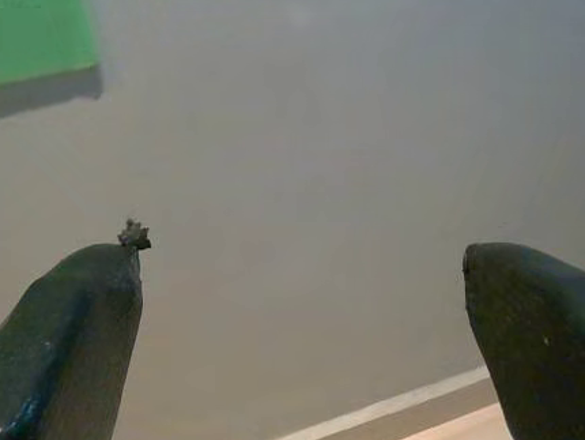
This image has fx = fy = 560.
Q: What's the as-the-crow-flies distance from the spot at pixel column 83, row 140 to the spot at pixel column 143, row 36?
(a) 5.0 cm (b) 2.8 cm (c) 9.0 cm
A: (c)
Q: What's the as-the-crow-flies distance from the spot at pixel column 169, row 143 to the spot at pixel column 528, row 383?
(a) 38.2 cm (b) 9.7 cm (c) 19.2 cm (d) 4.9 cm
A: (a)
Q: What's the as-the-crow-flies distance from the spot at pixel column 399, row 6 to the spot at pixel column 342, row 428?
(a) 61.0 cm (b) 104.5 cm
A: (a)
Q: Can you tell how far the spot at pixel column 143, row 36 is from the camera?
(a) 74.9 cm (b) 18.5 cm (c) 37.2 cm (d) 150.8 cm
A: (c)
